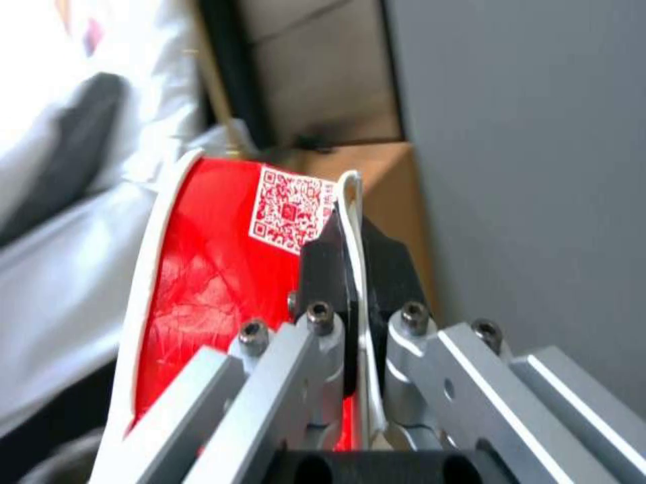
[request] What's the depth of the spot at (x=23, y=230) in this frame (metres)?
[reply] 0.560 m.
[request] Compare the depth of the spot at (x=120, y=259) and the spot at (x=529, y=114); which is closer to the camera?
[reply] The spot at (x=529, y=114).
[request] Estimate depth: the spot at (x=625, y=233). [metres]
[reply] 0.386 m.
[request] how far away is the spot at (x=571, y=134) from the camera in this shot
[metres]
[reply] 0.387 m.
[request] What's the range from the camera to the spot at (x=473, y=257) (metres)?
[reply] 0.550 m.
